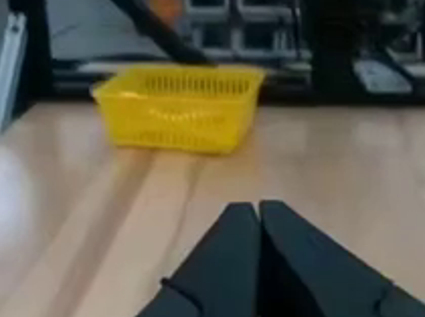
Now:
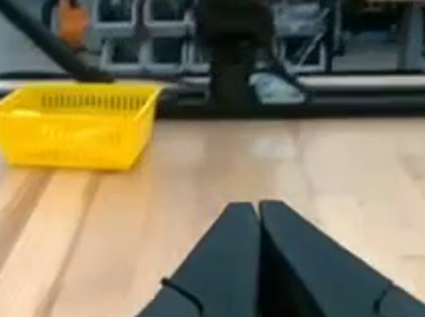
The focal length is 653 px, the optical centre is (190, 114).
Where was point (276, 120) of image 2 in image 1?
[379, 108]
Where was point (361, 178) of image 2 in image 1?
out of view
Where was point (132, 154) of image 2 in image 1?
[235, 138]
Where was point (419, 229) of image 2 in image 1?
out of view
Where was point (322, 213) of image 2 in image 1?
out of view
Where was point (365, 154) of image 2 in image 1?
out of view
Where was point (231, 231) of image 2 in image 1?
on the gripper
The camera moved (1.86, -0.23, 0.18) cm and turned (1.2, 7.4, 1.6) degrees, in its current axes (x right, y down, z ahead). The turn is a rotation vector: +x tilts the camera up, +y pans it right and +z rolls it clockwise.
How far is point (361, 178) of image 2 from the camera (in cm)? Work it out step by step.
Match in image 1: out of view, so can't triangulate
Depth by eye ~ 59.5 cm
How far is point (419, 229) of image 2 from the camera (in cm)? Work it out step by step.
Match in image 1: out of view, so can't triangulate
Depth by eye ~ 50.1 cm
